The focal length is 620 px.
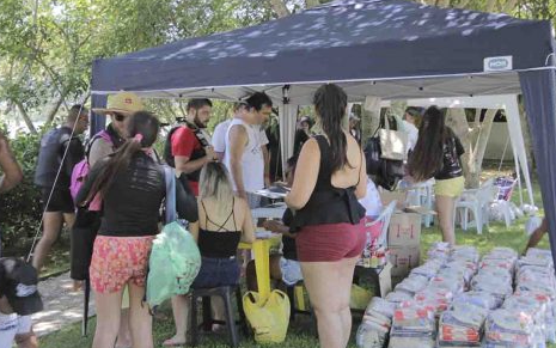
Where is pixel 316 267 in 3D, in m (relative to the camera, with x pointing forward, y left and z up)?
(3.15, -0.20, -0.48)

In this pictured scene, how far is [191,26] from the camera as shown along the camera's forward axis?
10355 mm

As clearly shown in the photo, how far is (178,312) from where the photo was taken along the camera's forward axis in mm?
4079

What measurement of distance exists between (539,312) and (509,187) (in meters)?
5.82

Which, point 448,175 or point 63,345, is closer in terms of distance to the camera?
point 63,345

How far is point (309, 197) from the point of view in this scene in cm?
312

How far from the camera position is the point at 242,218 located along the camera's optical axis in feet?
13.0

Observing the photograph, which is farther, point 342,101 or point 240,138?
point 240,138

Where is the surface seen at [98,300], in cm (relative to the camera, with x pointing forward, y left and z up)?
(298, 87, -62)

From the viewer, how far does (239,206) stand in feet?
13.0

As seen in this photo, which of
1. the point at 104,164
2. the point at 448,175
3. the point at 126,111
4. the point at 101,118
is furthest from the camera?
the point at 448,175

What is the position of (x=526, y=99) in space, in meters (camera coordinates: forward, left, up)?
(3.28, -1.30, 0.39)

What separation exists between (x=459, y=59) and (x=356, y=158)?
33.4 inches

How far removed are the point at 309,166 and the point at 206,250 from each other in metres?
1.15

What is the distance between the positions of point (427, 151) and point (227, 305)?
2.72 meters

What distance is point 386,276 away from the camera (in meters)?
4.79

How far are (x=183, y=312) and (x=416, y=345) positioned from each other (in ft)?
5.03

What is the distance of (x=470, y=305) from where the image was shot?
392 cm

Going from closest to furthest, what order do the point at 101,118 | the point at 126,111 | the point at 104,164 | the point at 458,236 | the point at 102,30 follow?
the point at 104,164, the point at 126,111, the point at 101,118, the point at 458,236, the point at 102,30

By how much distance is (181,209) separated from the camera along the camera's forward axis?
10.3 feet

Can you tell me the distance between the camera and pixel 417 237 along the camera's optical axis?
18.8ft

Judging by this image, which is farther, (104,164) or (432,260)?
(432,260)

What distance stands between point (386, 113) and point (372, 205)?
4995 mm
